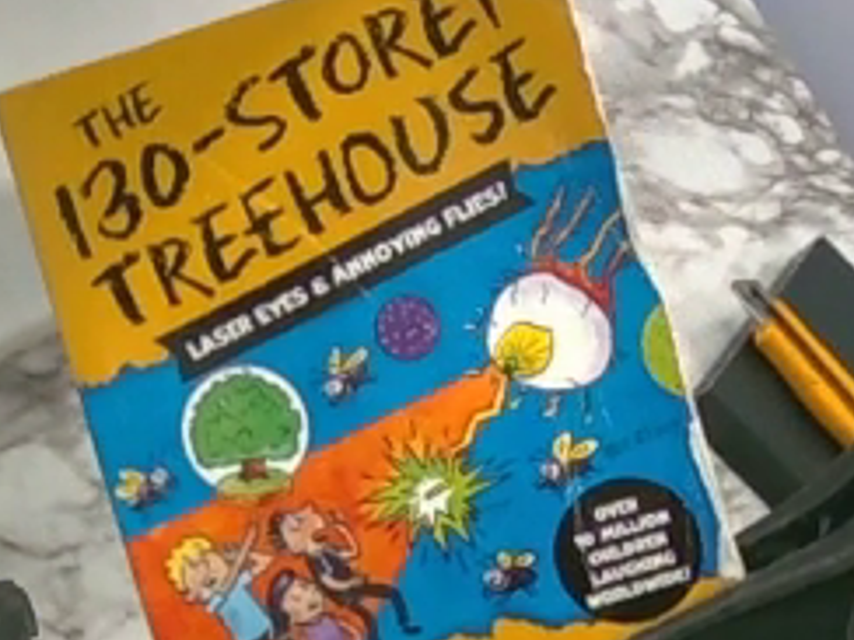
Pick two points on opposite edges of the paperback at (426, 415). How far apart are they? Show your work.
Physical size ≈ 12.7 cm
Edges: (118, 511), (670, 341)
Size in pixels = √((670 − 118)² + (511 − 341)²) = 578 px
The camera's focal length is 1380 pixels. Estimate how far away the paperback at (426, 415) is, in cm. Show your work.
Depth = focal length × physical size ÷ size in pixels = 1380 × 12.7 ÷ 578 = 30.3 cm
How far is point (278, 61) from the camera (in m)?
0.296
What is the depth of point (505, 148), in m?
0.292
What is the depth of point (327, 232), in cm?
29.8
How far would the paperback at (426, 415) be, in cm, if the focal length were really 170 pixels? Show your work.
Depth = focal length × physical size ÷ size in pixels = 170 × 12.7 ÷ 578 = 3.7 cm
